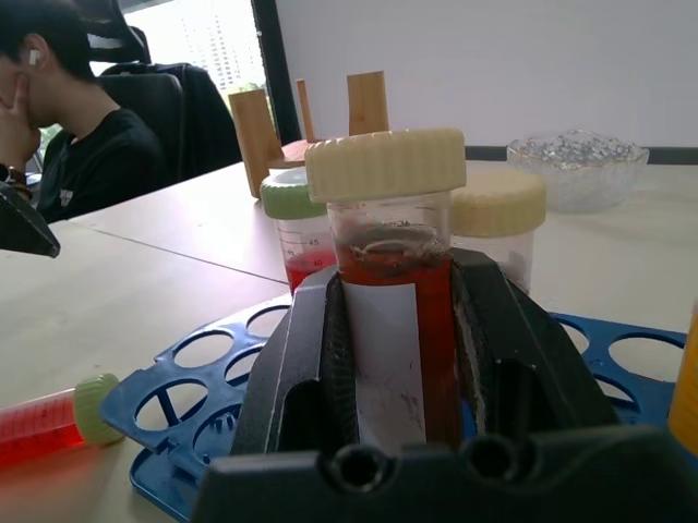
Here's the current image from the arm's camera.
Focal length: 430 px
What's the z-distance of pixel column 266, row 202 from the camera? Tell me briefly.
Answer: Looks like 164 mm.
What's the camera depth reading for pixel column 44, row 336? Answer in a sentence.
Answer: I'd estimate 334 mm.
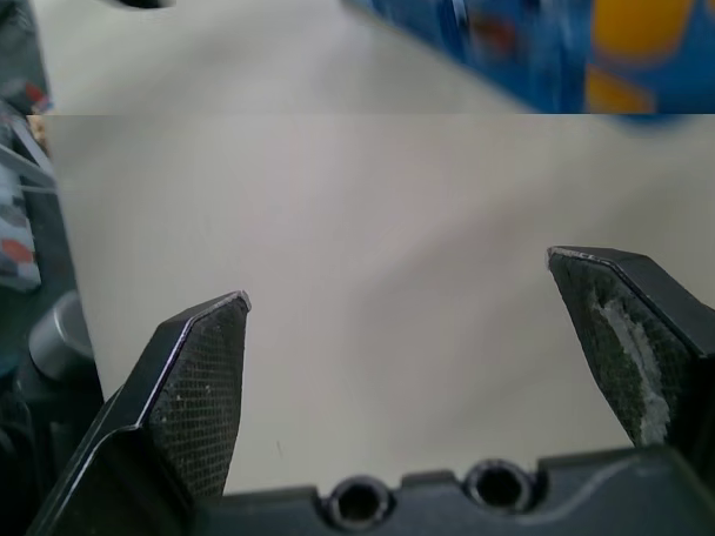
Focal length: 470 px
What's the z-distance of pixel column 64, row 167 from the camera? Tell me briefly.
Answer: Looks like 271 mm.
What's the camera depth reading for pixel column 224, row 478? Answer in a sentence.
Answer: I'd estimate 77 mm.
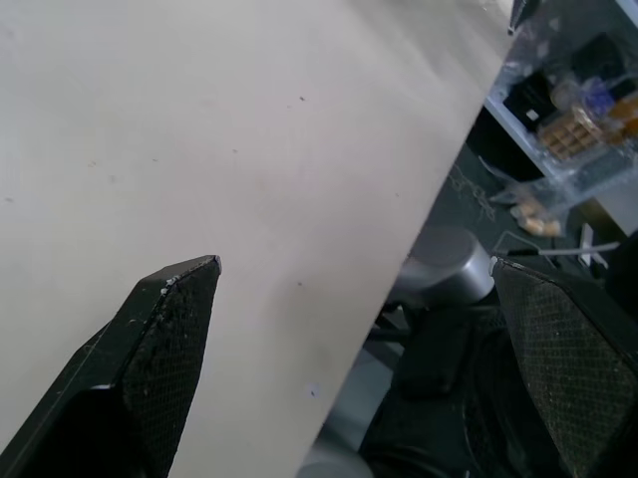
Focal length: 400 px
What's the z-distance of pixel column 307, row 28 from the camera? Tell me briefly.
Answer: Looks like 189 mm.
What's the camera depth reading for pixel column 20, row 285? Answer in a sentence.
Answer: I'd estimate 90 mm.
